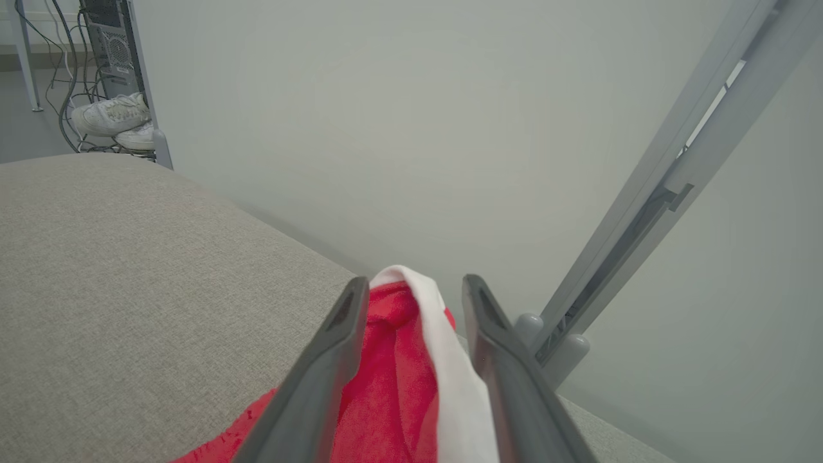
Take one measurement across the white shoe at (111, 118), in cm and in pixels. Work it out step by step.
Physical span: about 9.9 cm
Edges: (106, 100), (116, 134)
Span in pixels = sqrt((116 - 106)^2 + (134 - 100)^2) = 35 px
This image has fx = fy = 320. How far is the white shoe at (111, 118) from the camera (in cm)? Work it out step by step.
Distance = focal length * physical span / span in pixels = 320 * 9.9 / 35 = 90.5 cm
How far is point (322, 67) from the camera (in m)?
0.503
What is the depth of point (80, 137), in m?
0.951
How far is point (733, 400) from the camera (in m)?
0.420
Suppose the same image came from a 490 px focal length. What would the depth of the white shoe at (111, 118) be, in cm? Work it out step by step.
Distance = focal length * physical span / span in pixels = 490 * 9.9 / 35 = 138.6 cm
